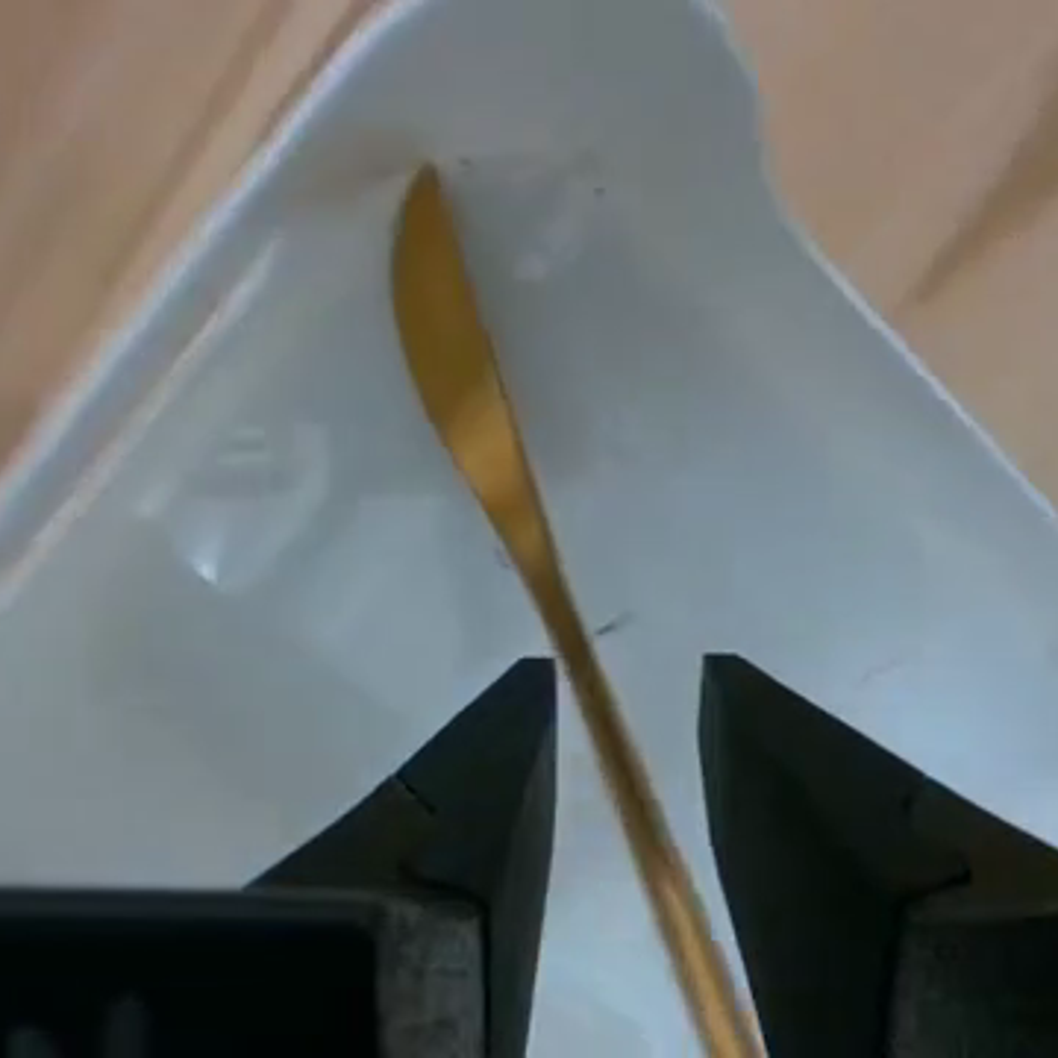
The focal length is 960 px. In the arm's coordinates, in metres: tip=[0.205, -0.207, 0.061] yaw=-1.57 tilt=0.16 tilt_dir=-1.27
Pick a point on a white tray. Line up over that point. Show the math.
White tray: at (216, 612)
Spot straight below the gripper: (549, 529)
Error right in the picture ≈ -0.061 m
Error up in the picture ≈ -0.013 m
Picture right, in the arm's axes = (cos(yaw), sin(yaw)) = (cos(-1.57), sin(-1.57)) = (0.001, -1.000)
Picture up, in the arm's axes = (-sin(yaw), cos(yaw)) = (1.000, 0.001)
Move = error right * picture right + error up * picture up = -0.061 * (0.001, -1.000) + (-0.013) * (1.000, 0.001) = (-0.013, 0.061) m
Target = tip + move = (0.205, -0.207) + (-0.013, 0.061) = (0.192, -0.146) m
Distance to move = sqrt((-0.013)^2 + 0.061^2) = 0.062 m
Lined up to begin with (within 0.02 m)? 0.062 >= 0.02, so no
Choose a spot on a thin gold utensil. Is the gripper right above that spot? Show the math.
Thin gold utensil: at (433, 292)
Spot straight below the gripper: (549, 529)
Error right in the picture ≈ -0.020 m
Error up in the picture ≈ 0.043 m
Picture right, in the arm's axes = (cos(yaw), sin(yaw)) = (cos(-1.57), sin(-1.57)) = (0.001, -1.000)
Picture up, in the arm's axes = (-sin(yaw), cos(yaw)) = (1.000, 0.001)
Move = error right * picture right + error up * picture up = -0.020 * (0.001, -1.000) + 0.043 * (1.000, 0.001) = (0.043, 0.020) m
Target = tip + move = (0.205, -0.207) + (0.043, 0.020) = (0.248, -0.187) m
Distance to move = sqrt(0.043^2 + 0.020^2) = 0.047 m
Lined up (within 0.02 m)? 0.047 >= 0.02, so no
